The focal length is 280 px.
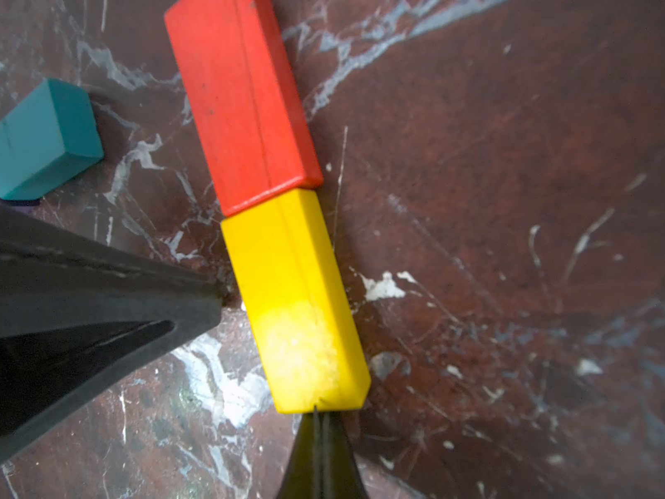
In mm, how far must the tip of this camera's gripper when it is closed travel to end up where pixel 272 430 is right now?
26

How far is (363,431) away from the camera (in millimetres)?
93

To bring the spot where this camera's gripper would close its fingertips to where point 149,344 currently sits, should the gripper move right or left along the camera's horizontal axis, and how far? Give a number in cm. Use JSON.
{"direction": "left", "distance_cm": 5.6}

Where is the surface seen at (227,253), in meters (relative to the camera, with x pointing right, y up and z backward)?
(-0.040, -0.001, -0.103)

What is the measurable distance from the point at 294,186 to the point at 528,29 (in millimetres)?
64

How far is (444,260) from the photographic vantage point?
0.259 ft

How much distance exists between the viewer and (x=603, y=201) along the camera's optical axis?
6.6 centimetres

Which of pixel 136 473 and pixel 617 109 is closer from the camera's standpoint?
pixel 617 109

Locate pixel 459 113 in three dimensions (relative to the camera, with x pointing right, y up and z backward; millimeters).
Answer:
(32, 32, -73)

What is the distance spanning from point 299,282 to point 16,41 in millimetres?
186

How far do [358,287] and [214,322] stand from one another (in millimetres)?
53

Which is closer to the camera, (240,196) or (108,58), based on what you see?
(240,196)

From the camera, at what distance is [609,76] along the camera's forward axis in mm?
64

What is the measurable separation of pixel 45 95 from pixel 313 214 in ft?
0.396

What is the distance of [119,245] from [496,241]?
147 mm

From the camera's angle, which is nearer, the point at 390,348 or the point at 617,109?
the point at 617,109

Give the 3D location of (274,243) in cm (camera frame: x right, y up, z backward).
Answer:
(-1.7, 0.1, -7.9)

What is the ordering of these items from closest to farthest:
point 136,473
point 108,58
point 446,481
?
point 446,481, point 108,58, point 136,473

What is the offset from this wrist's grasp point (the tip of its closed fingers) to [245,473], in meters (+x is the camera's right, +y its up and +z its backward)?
(-0.032, -0.035, -0.019)

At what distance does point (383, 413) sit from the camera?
0.090 metres

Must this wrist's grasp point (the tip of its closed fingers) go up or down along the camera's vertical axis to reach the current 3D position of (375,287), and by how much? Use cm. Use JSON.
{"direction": "up", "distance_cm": 4.0}

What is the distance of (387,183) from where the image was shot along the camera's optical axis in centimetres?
8.1

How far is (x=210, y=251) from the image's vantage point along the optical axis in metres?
0.106

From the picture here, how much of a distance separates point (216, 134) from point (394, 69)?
0.053 m

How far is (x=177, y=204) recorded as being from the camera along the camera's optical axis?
0.108 m

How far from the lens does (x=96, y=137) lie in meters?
0.116

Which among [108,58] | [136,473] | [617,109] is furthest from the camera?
[136,473]
